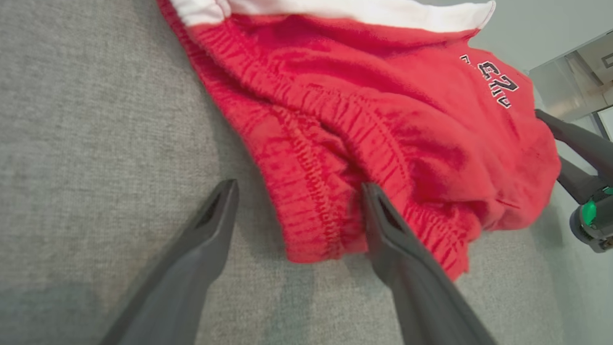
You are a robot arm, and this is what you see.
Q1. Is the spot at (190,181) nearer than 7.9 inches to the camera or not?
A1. yep

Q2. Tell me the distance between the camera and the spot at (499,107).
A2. 9.1 inches

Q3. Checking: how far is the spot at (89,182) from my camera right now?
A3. 3.0 inches

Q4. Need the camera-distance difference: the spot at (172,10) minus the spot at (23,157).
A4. 1.3 inches

